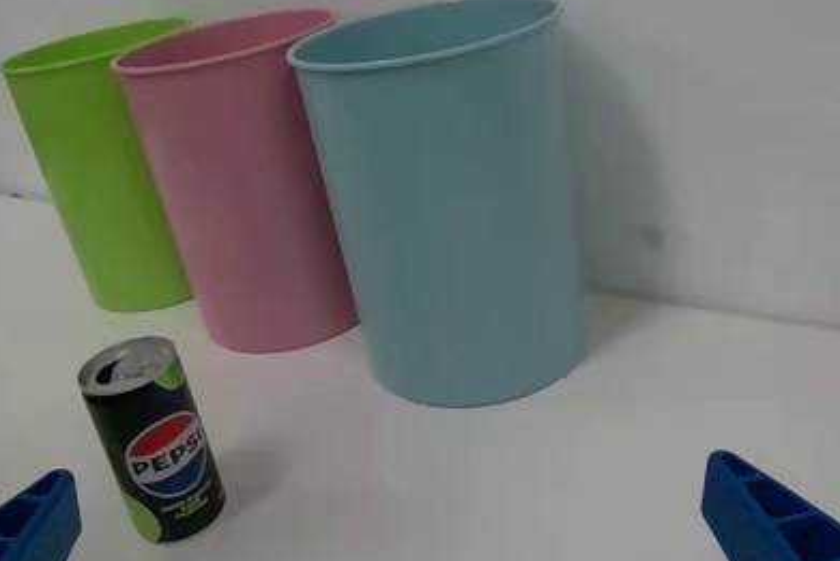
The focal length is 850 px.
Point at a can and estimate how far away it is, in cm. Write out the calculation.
Location: (142, 405)
Edge pixels: (119, 342), (186, 535)
Size in the image = √((186 - 119)² + (535 - 342)²) = 204 px
Actual size ≈ 11.1 cm
Depth = focal length × actual size / size in the image = 850 × 11.1 / 204 = 46.2 cm
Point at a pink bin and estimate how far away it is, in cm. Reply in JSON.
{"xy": [224, 134], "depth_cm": 55.4}
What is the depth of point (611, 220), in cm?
59.0
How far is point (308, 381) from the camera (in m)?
0.585
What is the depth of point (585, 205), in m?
0.597
